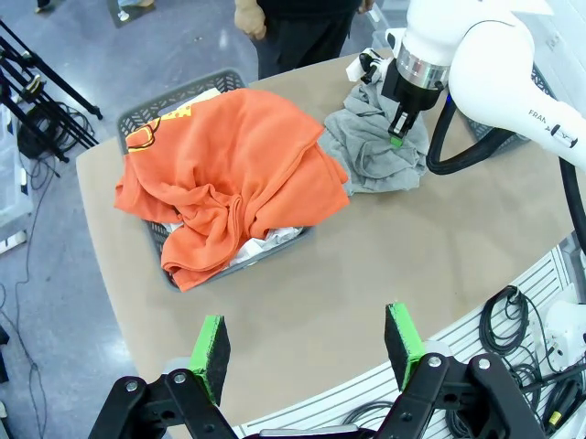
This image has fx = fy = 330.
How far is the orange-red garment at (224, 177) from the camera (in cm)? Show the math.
Real size ≈ 19.3 cm
Opposite edges: (188, 107), (254, 237)
Apparent size = √((254 − 188)² + (237 − 107)²) = 146 px
Distance = focal length × real size ÷ apparent size = 330 × 19.3 ÷ 146 = 43.6 cm
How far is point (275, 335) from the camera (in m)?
0.540
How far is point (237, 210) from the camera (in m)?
0.425
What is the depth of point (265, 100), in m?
0.415
